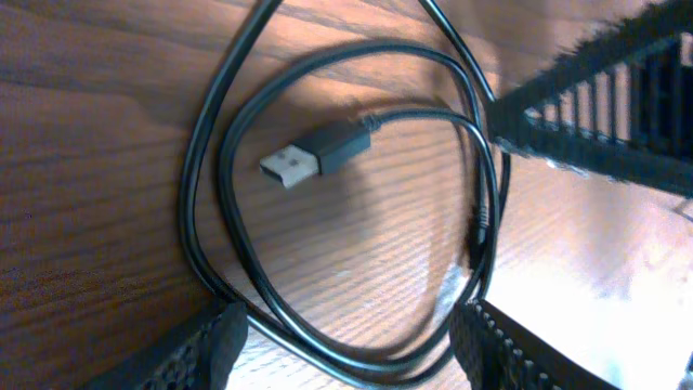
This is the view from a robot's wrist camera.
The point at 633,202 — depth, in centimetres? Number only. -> 35.1
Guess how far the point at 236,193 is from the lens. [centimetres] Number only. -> 9.9
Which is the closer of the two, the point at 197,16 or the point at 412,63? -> point at 197,16
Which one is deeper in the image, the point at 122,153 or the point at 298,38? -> point at 298,38
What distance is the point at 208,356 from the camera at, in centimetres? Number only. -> 8.2
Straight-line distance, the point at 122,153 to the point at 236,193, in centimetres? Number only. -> 2.9
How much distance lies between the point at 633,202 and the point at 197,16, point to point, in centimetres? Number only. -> 42.1
